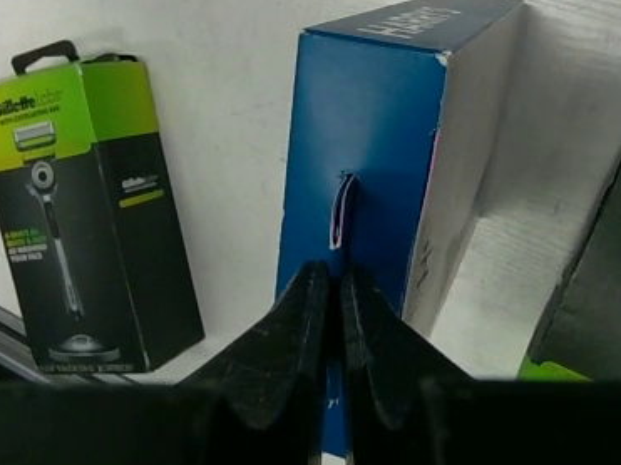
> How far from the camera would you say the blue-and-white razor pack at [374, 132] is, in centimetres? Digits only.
14.2
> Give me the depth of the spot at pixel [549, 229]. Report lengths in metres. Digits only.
0.325
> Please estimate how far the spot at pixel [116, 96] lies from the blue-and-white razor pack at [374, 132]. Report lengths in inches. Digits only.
11.0
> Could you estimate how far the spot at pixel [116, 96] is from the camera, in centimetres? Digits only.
38.4
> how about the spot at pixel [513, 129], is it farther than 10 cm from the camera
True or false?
true
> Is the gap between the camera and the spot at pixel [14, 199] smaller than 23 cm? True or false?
false
